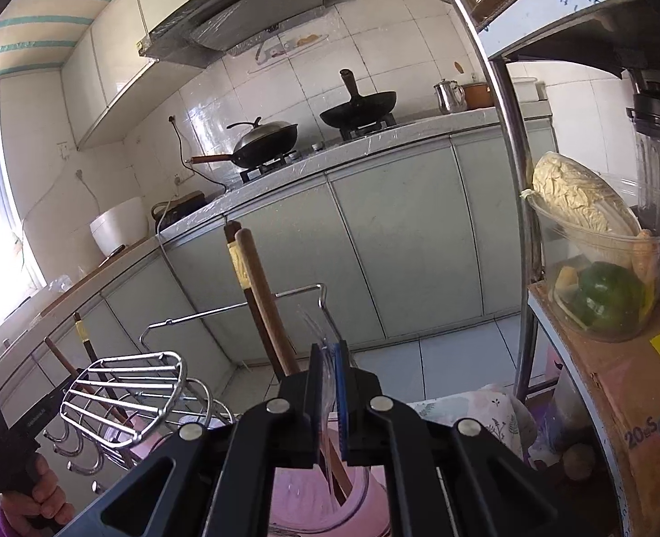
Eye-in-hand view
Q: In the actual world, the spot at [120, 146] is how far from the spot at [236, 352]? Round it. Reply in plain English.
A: In the real scene, the spot at [120, 146] and the spot at [236, 352] are separated by 161 cm, point to point.
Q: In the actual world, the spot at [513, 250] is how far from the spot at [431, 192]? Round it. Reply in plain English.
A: In the real scene, the spot at [513, 250] and the spot at [431, 192] are separated by 36 cm, point to point.
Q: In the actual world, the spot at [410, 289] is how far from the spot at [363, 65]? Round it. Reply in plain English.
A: In the real scene, the spot at [410, 289] and the spot at [363, 65] are separated by 107 cm, point to point.
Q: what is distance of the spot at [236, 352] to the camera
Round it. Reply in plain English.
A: Along the camera's viewing axis, the spot at [236, 352] is 127 cm out.
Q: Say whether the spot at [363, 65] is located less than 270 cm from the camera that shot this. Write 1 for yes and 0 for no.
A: 1
